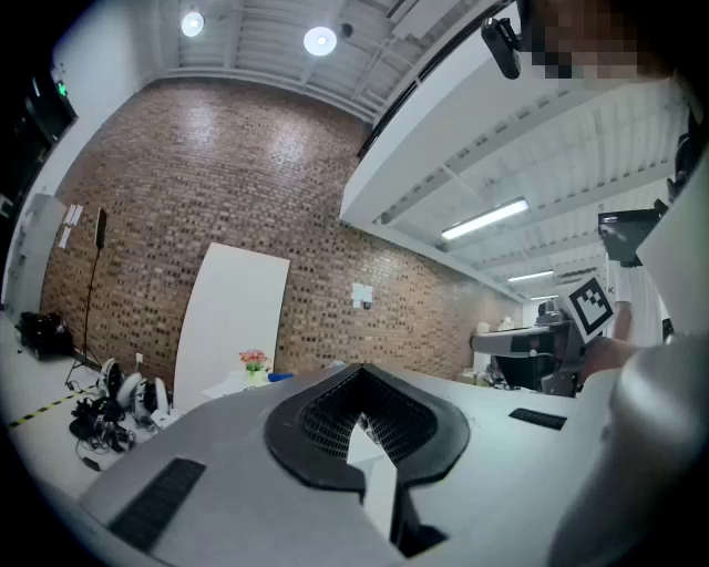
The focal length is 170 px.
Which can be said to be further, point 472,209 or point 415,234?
point 415,234

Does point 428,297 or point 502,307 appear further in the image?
point 502,307

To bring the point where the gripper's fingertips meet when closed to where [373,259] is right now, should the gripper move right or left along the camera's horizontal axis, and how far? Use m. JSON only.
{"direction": "right", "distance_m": 0.233}

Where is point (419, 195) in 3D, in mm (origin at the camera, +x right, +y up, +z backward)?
(806, 1128, -1936)

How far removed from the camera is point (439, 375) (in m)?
2.56

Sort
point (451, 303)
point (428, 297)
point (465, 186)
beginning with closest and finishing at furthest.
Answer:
point (465, 186)
point (428, 297)
point (451, 303)

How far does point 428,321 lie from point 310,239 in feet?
7.18

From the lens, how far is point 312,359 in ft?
5.70

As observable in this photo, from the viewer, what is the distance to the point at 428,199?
203.9cm

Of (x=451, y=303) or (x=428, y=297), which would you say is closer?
(x=428, y=297)

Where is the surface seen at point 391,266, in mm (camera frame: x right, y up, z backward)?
(516, 245, -2425)

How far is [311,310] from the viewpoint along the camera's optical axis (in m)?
1.82

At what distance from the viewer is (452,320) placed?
2.92 metres

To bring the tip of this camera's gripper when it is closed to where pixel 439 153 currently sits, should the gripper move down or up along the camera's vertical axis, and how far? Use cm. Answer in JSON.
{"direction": "up", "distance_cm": 111.6}

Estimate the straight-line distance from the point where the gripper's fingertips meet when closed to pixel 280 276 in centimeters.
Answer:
173.2

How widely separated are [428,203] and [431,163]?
97.0 centimetres

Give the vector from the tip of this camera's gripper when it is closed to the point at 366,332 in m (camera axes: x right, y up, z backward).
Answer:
(0.114, -0.584, -1.966)

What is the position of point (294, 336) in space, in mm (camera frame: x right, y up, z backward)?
(-671, -574, -1693)

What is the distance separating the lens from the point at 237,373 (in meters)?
0.83

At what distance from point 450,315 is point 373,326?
172.7 centimetres

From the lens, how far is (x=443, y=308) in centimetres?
283.4

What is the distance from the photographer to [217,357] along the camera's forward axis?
1.13m

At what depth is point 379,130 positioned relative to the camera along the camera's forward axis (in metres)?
2.01

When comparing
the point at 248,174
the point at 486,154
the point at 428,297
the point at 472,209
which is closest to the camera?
the point at 486,154

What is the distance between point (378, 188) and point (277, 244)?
124.7 cm

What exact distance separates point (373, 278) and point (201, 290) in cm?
196.8

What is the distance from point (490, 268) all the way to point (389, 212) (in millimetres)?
3056
